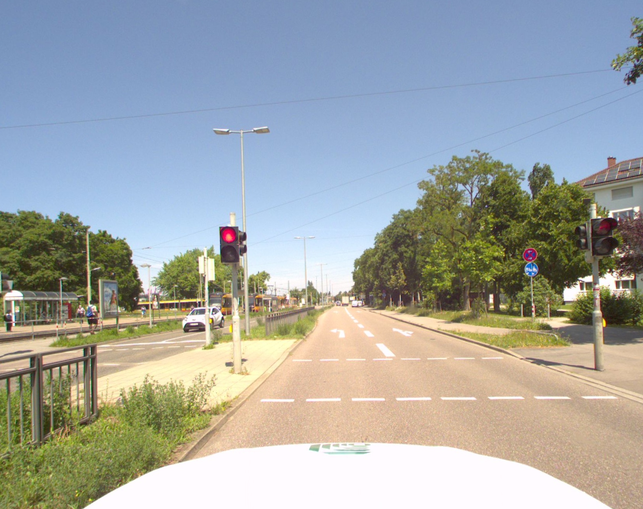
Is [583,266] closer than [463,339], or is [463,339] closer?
[463,339]

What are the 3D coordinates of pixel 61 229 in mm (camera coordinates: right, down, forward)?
(-36221, -3175, 54855)

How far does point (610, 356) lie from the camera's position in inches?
328

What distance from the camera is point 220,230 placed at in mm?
7777

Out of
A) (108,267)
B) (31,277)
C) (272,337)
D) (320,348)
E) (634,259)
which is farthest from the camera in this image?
(108,267)

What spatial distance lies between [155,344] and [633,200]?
51439 millimetres

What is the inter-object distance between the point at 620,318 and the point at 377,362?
14246mm

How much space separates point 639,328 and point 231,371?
50.9ft

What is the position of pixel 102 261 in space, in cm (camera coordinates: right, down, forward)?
(-3826, 154, 6786)

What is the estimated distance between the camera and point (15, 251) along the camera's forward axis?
172ft

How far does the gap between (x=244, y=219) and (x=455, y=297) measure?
32300 millimetres

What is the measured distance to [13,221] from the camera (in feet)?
185

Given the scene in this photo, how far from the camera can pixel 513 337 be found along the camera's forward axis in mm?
11484

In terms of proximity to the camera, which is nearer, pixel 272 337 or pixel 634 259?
pixel 272 337

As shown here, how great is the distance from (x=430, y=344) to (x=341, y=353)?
12.0 feet

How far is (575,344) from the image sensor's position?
1040 cm

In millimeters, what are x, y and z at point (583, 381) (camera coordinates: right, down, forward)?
(4824, 2288, 6553)

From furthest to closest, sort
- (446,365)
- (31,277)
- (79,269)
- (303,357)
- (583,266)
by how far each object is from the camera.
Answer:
(79,269) > (31,277) > (583,266) > (303,357) > (446,365)

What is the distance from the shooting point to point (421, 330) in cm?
1901

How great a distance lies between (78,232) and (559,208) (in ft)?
196

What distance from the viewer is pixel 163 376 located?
24.5 feet

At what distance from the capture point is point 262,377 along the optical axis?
7.27 m

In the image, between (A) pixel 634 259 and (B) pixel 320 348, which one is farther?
(A) pixel 634 259
